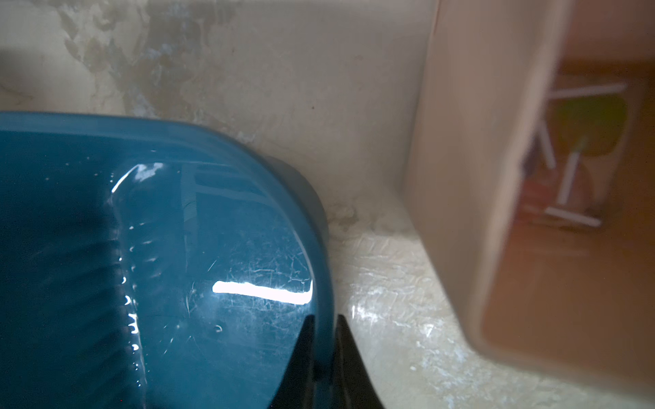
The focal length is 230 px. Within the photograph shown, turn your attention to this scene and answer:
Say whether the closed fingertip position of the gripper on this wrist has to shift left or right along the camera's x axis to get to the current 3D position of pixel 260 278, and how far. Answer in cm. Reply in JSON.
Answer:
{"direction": "left", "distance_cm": 4.1}

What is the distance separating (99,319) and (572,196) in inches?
10.70

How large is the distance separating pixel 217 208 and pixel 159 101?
0.070m

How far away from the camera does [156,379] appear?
175 mm

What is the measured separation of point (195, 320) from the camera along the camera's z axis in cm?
16.3

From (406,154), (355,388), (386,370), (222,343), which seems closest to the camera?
(355,388)

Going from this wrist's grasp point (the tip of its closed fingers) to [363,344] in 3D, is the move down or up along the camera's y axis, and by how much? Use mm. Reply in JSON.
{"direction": "down", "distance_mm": 32}

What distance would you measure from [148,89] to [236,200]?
84mm

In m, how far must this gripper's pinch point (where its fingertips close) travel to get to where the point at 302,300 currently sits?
0.053

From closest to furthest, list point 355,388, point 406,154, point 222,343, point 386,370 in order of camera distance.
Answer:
point 355,388 < point 406,154 < point 386,370 < point 222,343

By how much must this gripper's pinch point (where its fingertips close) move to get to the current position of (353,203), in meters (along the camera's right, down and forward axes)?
(0.016, -0.050, 0.034)

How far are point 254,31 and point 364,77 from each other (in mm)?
64

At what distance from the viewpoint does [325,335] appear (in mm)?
72

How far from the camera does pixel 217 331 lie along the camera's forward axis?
0.534ft

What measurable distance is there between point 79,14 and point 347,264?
22.0 cm

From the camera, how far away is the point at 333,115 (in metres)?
0.123

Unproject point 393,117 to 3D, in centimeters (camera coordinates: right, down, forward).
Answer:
(3.6, -4.1, 11.7)

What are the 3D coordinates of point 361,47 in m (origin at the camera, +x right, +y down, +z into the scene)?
(0.019, -0.072, 0.115)

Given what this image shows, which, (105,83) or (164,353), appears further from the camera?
(164,353)

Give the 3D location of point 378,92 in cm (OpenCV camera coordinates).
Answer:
(2.8, -5.2, 11.7)

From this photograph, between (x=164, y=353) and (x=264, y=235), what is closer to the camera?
(x=264, y=235)

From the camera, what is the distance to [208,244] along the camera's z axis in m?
0.152

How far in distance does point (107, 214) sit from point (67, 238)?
22mm

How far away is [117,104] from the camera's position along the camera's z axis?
0.487 feet

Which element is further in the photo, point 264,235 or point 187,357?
point 187,357

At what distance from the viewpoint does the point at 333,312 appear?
72mm

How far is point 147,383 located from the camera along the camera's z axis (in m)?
0.177
